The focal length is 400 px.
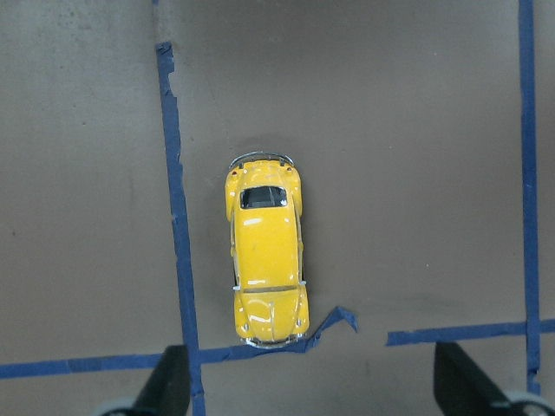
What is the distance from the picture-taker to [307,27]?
26.2 cm

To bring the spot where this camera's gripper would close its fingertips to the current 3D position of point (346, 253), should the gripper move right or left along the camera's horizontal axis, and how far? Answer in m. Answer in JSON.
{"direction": "right", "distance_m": 0.033}

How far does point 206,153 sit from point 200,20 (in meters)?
0.09

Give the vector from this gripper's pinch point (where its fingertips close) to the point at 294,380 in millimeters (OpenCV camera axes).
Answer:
(-3, 63, 121)

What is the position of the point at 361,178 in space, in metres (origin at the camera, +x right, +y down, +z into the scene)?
(0.053, -0.018, 0.271)

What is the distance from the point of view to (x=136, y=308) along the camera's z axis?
27.3 cm

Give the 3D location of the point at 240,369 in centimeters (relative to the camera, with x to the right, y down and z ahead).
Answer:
(-2.9, 11.5, 27.9)

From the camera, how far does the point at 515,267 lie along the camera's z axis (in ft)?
0.92

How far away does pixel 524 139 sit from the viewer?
0.893ft

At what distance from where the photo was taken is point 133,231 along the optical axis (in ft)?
0.88

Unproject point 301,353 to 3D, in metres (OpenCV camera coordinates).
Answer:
(0.013, 0.103, 0.280)

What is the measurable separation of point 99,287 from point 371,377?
0.20 metres

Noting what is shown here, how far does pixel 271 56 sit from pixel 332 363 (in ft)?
0.70

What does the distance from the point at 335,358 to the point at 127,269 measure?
15.6cm

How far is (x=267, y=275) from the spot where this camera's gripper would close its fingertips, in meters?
0.08

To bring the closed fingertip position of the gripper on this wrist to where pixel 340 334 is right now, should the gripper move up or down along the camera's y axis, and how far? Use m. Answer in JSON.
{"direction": "down", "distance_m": 0.030}

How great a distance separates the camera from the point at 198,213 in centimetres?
27.0

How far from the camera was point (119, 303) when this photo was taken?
27.2cm

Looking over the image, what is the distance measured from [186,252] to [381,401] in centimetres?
17.3

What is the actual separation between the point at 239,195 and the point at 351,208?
8.1 cm

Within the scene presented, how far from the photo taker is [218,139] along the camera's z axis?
0.875ft

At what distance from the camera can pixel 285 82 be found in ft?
0.87
